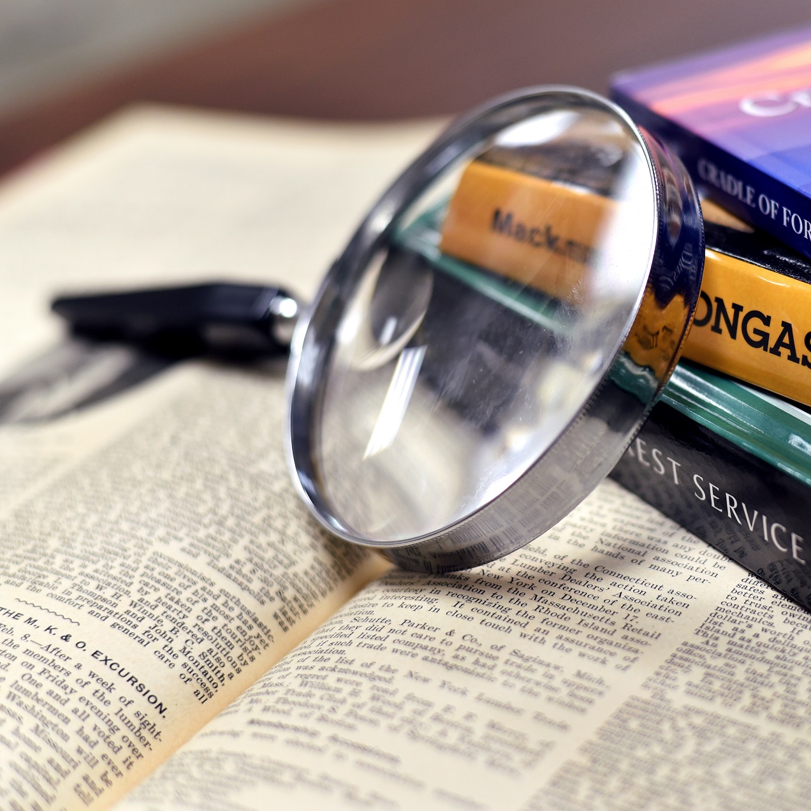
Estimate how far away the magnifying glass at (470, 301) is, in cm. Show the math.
Edges: (634, 124), (338, 538)
True span ≈ 11.4 cm
Apparent span = √((634 − 338)² + (538 − 124)²) = 509 px
Focal length ≈ 3430 px
Distance from the camera = focal length × true span / apparent span = 3430 × 11.4 / 509 = 76.8 cm
